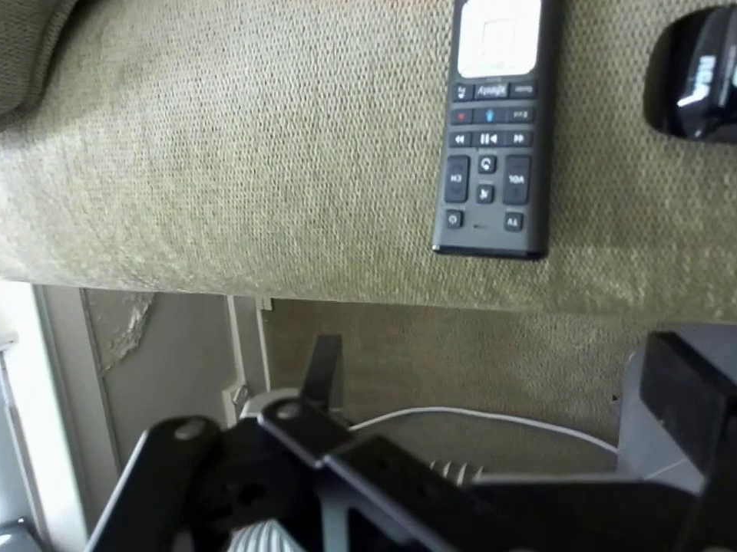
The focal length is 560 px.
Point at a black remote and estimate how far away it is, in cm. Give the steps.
Pixel: (494, 194)
Endpoints: (447, 123), (550, 129)
Size in pixels = sqrt((550 - 447)^2 + (129 - 123)^2) = 103 px
True size: about 4.4 cm
Depth = focal length * true size / size in pixels = 560 * 4.4 / 103 = 23.9 cm
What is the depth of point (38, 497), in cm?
87.3
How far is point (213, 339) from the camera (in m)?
1.162
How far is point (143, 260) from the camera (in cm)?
41.5
